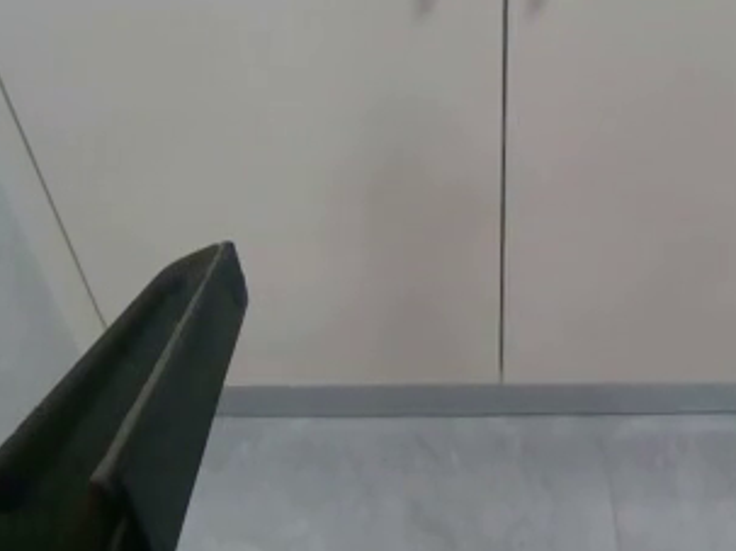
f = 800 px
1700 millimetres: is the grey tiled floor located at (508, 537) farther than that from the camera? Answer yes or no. No
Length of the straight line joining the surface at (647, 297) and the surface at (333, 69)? Approximately 37.1 centimetres
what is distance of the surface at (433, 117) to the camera Approximately 64.5 centimetres
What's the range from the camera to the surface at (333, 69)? Approximately 62.7 centimetres
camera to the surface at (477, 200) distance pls Approximately 69.5 centimetres
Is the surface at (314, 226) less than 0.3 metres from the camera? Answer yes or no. No
